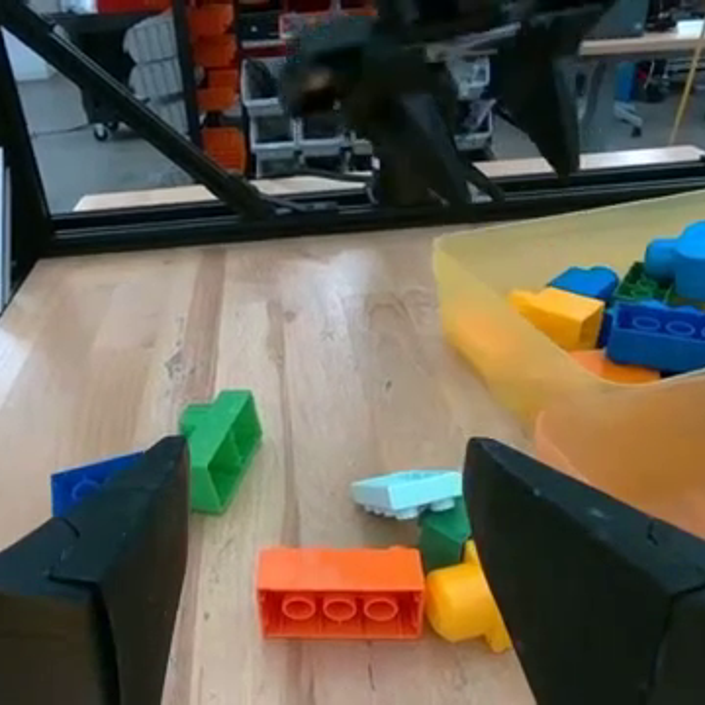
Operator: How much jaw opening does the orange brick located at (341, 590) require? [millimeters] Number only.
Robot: 35
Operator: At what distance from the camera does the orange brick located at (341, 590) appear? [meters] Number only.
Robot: 0.237
